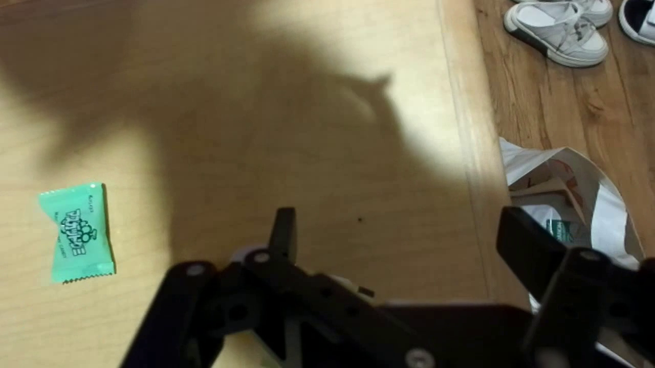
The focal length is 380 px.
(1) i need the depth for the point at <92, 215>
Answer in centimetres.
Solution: 22.9 cm
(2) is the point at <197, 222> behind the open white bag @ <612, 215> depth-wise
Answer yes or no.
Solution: no
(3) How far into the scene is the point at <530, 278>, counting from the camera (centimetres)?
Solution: 13.6 cm
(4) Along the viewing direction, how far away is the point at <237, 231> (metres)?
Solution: 0.223 m
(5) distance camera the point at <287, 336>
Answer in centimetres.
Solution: 9.7 cm
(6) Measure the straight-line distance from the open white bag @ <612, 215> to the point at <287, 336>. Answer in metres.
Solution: 0.455 m
